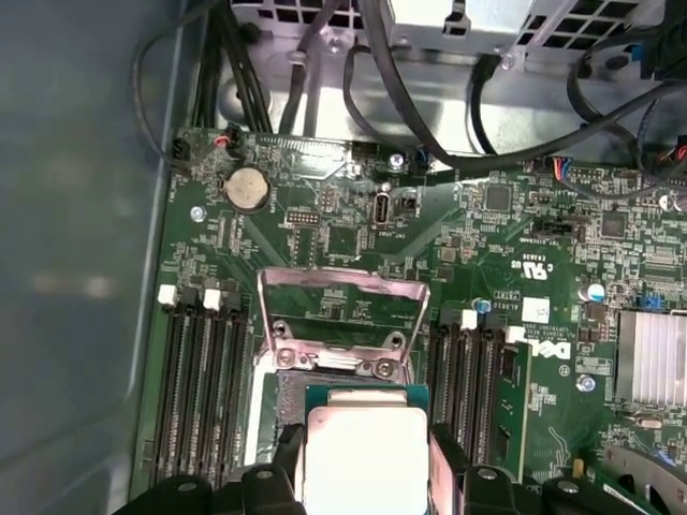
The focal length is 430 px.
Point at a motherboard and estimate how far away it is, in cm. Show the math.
Location: (323, 262)
Opposite edges: (155, 312), (680, 312)
Apparent size = 680 - 155 = 525 px
True size ~ 25.5 cm
Depth = focal length * true size / apparent size = 430 * 25.5 / 525 = 20.9 cm
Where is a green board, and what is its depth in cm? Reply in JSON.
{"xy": [473, 240], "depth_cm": 21.0}
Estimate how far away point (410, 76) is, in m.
0.23
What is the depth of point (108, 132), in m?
0.16
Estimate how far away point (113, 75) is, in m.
0.16
